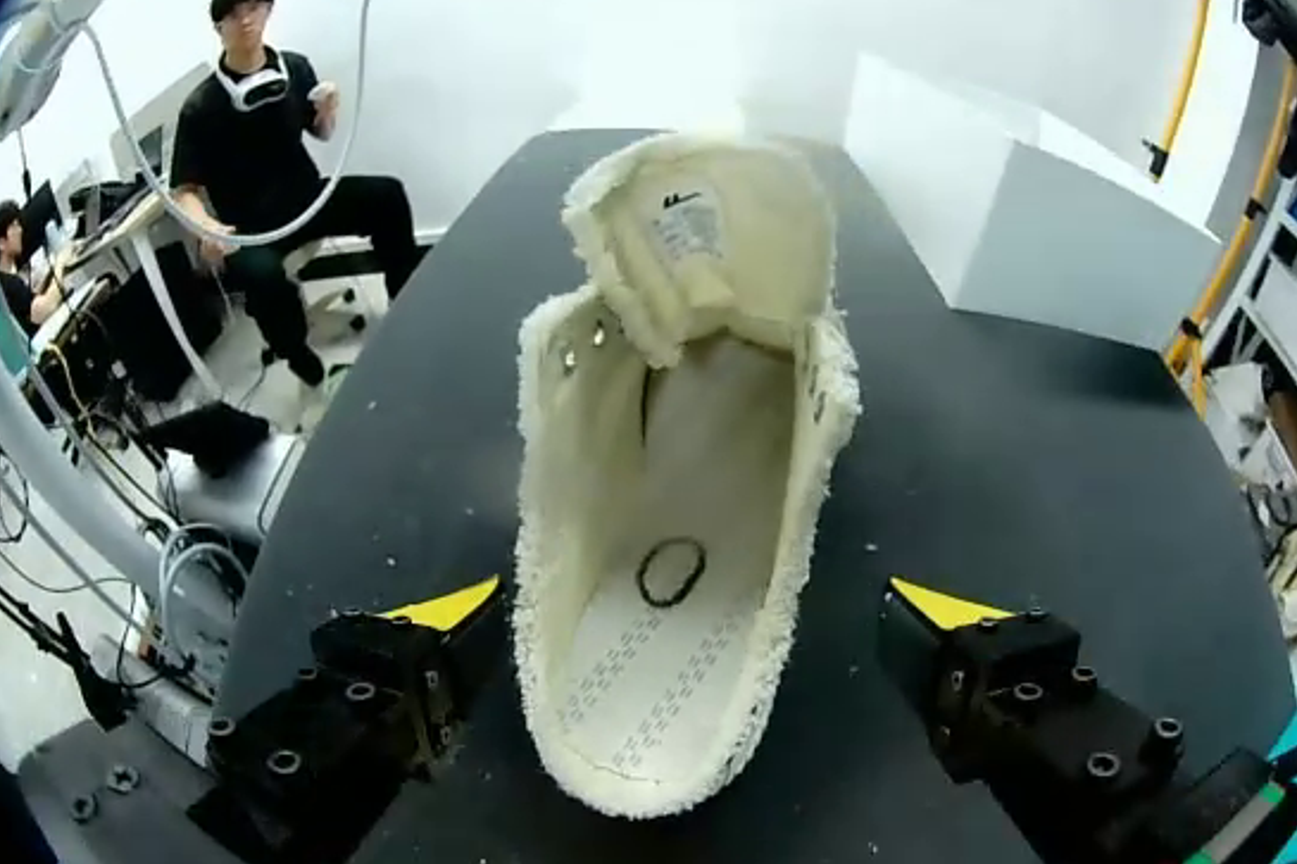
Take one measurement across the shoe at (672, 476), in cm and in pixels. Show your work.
True size ≈ 8.3 cm
Edges: (522, 474), (827, 480)
Size in the image = √((827 - 522)² + (480 - 474)²) = 305 px
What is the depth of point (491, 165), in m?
1.354
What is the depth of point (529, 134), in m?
1.277
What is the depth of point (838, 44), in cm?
105.4
